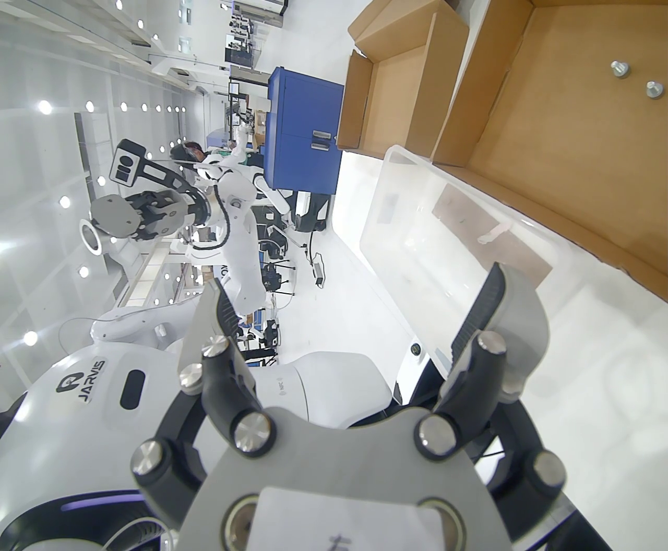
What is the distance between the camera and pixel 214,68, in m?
Around 5.44 m.
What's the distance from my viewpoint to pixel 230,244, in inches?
About 21 in.
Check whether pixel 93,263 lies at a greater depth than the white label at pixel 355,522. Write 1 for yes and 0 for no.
1
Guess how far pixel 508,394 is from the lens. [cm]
Its depth is about 7 cm.
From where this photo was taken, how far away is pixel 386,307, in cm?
Roughly 180 cm.
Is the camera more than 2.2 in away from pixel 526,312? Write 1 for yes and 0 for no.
1
